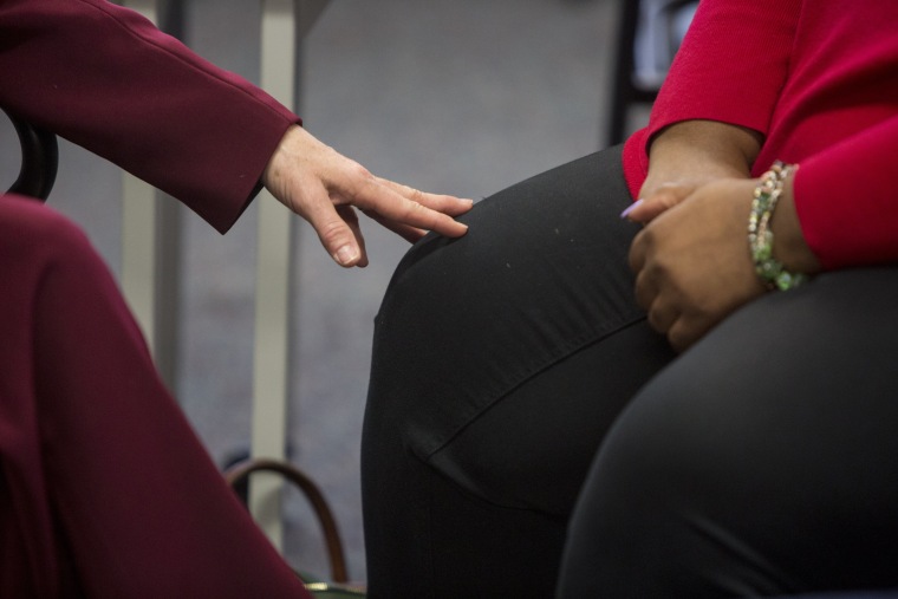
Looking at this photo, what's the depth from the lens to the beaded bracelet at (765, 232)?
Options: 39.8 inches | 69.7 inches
39.8 inches
